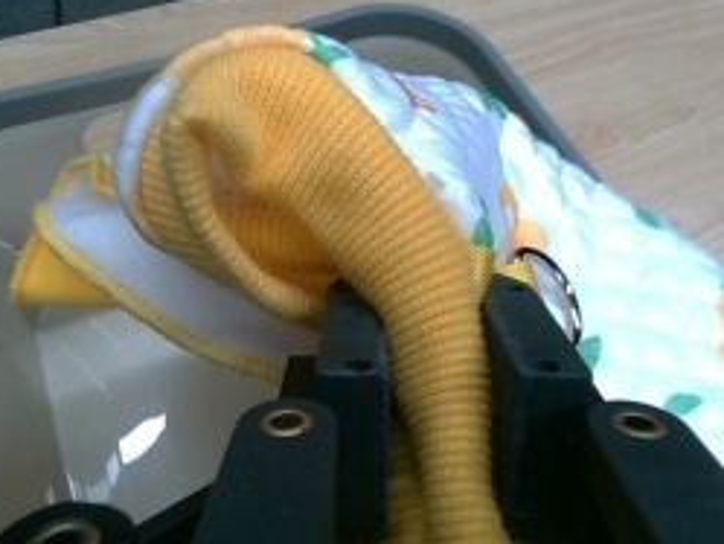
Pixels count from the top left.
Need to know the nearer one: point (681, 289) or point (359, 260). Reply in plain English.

Closer: point (359, 260)

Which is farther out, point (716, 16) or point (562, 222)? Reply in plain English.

Point (716, 16) is the farther one.

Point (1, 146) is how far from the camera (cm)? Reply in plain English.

Point (1, 146) sits about 20.1cm away.

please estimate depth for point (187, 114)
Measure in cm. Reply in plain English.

I'd say 8.5cm.

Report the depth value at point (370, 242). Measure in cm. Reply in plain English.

Estimated at 8.9cm.

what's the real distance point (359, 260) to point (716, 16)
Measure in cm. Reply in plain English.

Around 39.7cm.

